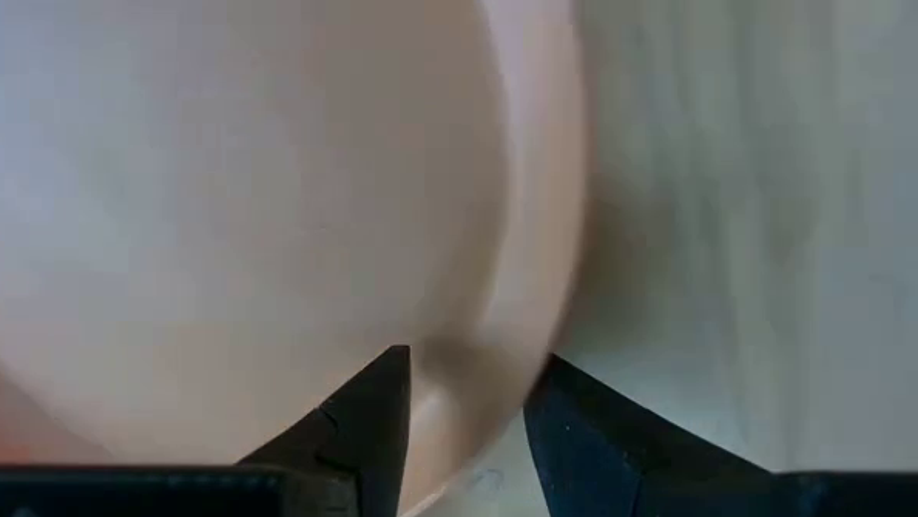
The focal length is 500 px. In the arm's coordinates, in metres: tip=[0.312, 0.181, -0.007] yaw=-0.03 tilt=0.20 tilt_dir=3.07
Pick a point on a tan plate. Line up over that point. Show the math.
Tan plate: pixel (258, 187)
Spot straight below the gripper: (473, 369)
Offset right in the picture ≈ -0.046 m
Offset up in the picture ≈ 0.039 m
Picture right, in the arm's axes = (cos(yaw), sin(yaw)) = (cos(-0.03), sin(-0.03)) = (1.000, -0.030)
Picture up, in the arm's axes = (-sin(yaw), cos(yaw)) = (0.030, 1.000)
Move = offset right × picture right + offset up × picture up = -0.046 × (1.000, -0.030) + 0.039 × (0.030, 1.000) = (-0.045, 0.040) m
Goal = tip + move = (0.312, 0.181) + (-0.045, 0.040) = (0.267, 0.221) m
Length of the move = √((-0.045)² + 0.040²) = 0.060 m
Lined up to begin with (within 0.02 m)? 0.060 ≥ 0.02, so no
